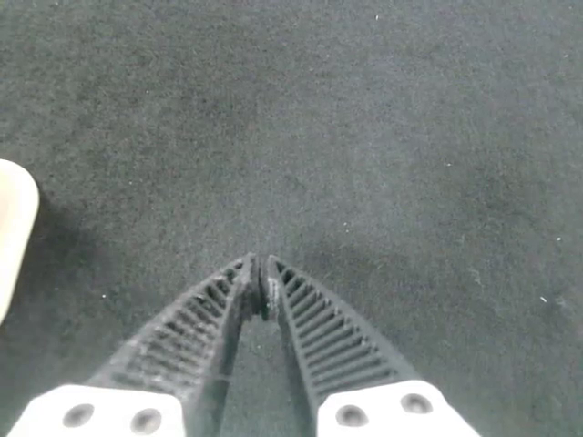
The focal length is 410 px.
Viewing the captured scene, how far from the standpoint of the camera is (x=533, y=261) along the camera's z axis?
0.579 feet

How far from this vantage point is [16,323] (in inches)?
5.98

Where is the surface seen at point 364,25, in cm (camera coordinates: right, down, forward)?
(3.8, -9.1, 20.4)

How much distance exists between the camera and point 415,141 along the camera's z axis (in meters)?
0.188

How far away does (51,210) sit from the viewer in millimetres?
165

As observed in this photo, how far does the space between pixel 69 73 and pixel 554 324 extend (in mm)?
232

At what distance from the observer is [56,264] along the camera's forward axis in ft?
0.522

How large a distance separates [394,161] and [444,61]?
61mm

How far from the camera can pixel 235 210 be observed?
0.171 metres

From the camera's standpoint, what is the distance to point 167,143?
0.582 feet

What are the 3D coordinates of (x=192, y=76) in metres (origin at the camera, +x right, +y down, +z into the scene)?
(-0.043, -0.060, 0.188)

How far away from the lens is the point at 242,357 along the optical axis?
15.5 centimetres

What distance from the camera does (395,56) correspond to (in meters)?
0.200

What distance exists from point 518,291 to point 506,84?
9.9 centimetres

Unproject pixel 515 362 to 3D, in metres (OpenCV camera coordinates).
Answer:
(0.090, 0.060, 0.164)

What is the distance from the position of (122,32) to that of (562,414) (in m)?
0.246

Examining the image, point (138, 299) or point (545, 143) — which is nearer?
point (138, 299)

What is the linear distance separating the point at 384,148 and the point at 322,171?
31 millimetres

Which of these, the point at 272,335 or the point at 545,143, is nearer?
the point at 272,335

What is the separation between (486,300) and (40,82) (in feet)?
0.692

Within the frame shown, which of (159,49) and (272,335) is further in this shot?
(159,49)
